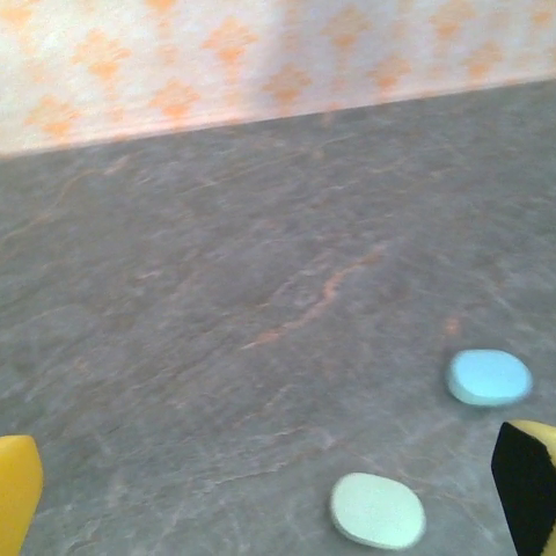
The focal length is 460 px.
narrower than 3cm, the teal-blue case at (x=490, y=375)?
No

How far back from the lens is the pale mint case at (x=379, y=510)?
29.3cm

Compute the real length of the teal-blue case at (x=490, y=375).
6.4cm

